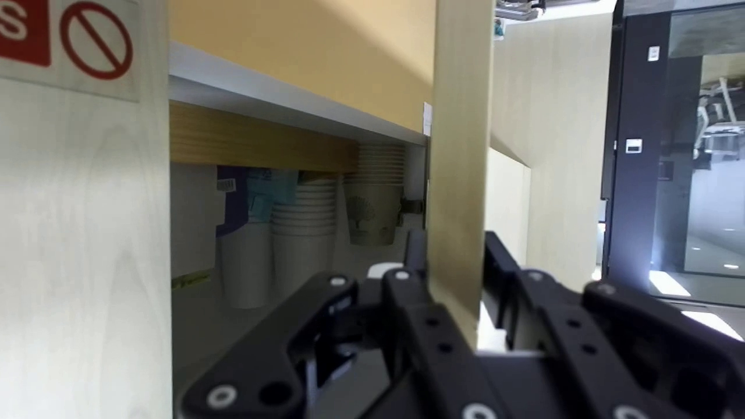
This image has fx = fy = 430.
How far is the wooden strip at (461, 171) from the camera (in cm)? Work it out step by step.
Actual span ≈ 1.9 cm
Edge pixels: (430, 170), (486, 173)
Span in pixels = √((486 − 430)² + (173 − 170)²) = 56 px
Depth = focal length × actual span / span in pixels = 430 × 1.9 / 56 = 14.6 cm
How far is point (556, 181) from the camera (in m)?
2.077
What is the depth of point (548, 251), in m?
2.120
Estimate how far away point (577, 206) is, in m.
2.054
